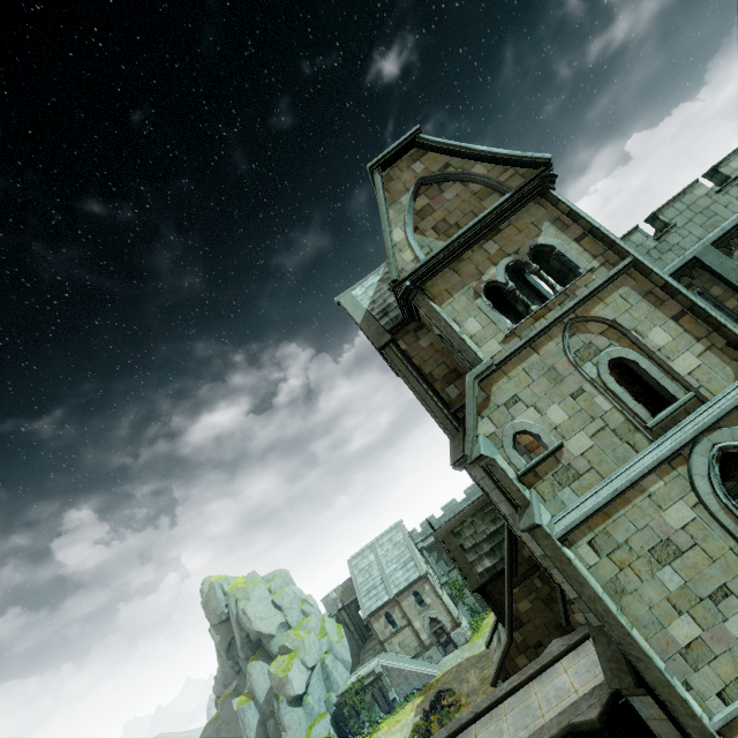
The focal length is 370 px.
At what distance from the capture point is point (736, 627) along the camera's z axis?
834 centimetres

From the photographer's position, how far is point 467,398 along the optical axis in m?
11.1

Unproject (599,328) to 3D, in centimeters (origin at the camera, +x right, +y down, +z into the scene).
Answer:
(692, -123, 1110)

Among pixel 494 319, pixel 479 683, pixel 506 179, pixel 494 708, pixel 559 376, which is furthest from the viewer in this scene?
pixel 479 683

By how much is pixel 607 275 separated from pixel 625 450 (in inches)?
205

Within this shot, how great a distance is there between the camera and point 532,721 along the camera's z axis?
463 inches

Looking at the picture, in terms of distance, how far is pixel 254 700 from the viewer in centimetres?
4153

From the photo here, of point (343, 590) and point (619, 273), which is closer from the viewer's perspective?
point (619, 273)

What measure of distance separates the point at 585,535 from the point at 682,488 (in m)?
2.65

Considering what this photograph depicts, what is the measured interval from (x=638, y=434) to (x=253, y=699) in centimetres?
5180

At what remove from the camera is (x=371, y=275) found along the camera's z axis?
1817cm

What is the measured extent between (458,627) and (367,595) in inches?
412

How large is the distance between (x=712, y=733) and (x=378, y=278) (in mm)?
17033

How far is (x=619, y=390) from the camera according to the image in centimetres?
1047

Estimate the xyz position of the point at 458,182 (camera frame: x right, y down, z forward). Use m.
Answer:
(3.28, -6.84, 13.56)

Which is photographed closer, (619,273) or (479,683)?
(619,273)

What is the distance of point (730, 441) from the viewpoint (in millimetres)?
9258

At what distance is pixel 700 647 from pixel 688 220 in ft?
44.1

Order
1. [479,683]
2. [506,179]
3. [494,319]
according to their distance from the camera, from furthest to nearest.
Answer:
1. [479,683]
2. [506,179]
3. [494,319]

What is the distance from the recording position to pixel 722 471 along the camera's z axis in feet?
30.3

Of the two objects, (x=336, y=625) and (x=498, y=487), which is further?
(x=336, y=625)

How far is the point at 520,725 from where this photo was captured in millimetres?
11922

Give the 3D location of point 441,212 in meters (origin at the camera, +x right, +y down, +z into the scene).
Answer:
(2.62, -5.67, 13.40)
